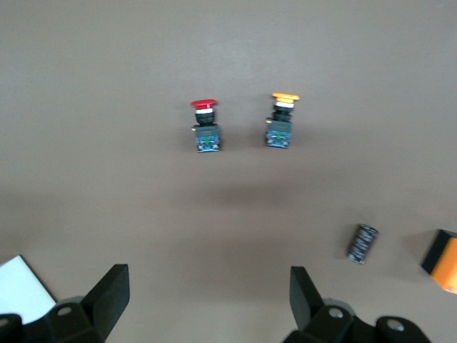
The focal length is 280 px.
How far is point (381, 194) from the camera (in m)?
0.45
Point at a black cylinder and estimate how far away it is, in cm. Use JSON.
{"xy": [361, 244], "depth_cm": 45.4}
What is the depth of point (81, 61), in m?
0.43
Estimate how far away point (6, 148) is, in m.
0.47
